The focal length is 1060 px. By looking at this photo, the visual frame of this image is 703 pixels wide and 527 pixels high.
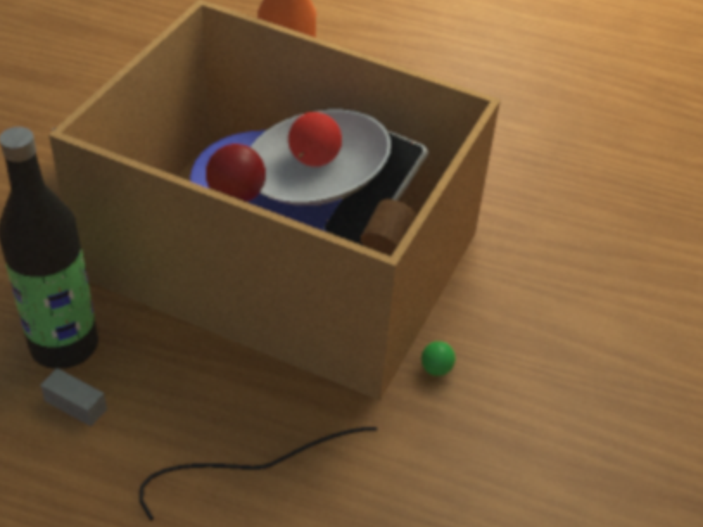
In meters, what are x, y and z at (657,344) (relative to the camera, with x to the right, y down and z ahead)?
(0.369, 0.098, 1.258)

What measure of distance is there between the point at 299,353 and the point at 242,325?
2.87 inches

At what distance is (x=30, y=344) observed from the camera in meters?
1.181

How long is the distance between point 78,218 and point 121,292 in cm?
11.1

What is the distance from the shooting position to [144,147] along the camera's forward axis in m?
1.309

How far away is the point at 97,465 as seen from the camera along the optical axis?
111.1cm

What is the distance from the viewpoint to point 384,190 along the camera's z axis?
1.212 meters

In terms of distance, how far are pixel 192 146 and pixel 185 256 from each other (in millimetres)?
303

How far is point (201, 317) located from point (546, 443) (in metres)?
0.417

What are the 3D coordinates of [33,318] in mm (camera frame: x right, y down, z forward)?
(-334, 58, 1135)

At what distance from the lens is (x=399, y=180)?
1.206 meters

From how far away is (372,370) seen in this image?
3.782 ft

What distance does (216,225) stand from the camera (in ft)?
3.628

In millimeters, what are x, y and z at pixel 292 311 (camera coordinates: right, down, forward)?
(-63, 52, 1146)

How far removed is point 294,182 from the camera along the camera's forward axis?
1243 mm

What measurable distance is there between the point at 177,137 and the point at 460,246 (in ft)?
1.288

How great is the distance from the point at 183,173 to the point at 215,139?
0.248ft

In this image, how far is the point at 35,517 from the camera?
1068 mm
